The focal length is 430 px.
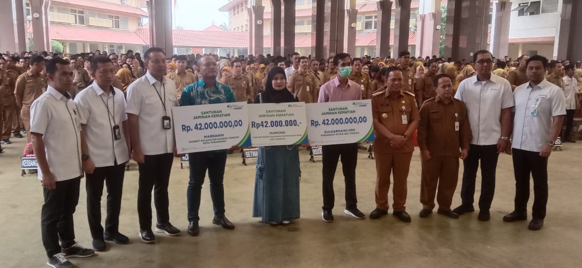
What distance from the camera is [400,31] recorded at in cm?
2372

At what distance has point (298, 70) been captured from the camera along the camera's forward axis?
8.36 metres

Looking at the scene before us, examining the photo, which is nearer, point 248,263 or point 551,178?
point 248,263

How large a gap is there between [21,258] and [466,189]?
4560mm

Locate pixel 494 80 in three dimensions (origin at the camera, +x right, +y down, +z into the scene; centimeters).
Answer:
(221, -59, 462)

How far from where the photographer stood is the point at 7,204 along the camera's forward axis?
16.7 feet

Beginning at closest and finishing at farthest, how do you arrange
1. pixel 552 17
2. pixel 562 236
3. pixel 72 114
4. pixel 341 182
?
pixel 72 114 < pixel 562 236 < pixel 341 182 < pixel 552 17

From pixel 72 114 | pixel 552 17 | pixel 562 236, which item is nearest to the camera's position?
pixel 72 114

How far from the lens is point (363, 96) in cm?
800

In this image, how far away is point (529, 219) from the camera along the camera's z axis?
192 inches

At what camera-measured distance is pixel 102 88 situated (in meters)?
3.67

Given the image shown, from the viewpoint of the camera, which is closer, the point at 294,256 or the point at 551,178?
the point at 294,256

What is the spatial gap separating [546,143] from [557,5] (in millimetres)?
33597

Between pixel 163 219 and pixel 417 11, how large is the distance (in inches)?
1595

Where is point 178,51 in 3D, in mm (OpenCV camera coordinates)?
(-12378, -9152, 46974)

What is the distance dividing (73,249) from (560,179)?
6642 mm

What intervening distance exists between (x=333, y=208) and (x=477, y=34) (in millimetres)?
14091

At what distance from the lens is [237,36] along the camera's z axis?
4775 centimetres

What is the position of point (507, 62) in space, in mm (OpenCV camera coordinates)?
(9007, -2972, 17766)

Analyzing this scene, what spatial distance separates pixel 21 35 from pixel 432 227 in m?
25.3

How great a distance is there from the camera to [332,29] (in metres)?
20.5

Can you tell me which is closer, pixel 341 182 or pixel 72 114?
pixel 72 114

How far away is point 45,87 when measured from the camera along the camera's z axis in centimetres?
814
